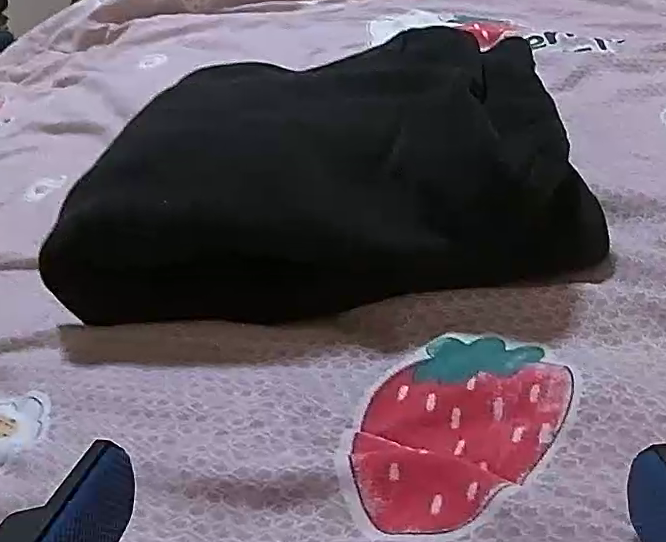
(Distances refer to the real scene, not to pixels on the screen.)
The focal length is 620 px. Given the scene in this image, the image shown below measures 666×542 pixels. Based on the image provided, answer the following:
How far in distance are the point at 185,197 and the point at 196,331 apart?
0.05 meters

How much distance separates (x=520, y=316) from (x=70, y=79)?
59.9cm

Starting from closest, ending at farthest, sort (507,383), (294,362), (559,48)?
(507,383) → (294,362) → (559,48)

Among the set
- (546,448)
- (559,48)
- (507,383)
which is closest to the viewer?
(546,448)

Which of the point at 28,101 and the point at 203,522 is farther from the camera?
the point at 28,101

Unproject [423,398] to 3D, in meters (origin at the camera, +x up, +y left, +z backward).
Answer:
(-0.035, -0.024, -0.163)

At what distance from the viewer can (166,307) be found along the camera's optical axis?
0.712 ft

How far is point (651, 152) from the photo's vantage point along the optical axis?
268mm

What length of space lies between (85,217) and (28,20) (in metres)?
3.18

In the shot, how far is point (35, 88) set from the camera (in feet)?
2.14

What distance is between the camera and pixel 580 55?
1.275 ft

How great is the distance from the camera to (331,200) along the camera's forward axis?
195 millimetres

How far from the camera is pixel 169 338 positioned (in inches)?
8.29

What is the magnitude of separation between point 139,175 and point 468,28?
39.9 cm

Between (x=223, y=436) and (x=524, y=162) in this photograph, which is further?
(x=524, y=162)

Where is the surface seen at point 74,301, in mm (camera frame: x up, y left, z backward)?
(-11, 98, -219)

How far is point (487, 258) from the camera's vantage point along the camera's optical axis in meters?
0.19

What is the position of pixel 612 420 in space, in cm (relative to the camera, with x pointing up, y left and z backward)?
(-3.7, -6.9, -13.8)

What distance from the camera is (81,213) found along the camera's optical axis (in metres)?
0.20

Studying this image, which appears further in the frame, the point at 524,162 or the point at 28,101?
the point at 28,101

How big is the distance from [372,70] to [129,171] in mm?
122

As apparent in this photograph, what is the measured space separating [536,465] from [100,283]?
0.16 m

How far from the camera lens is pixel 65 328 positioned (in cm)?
22.9
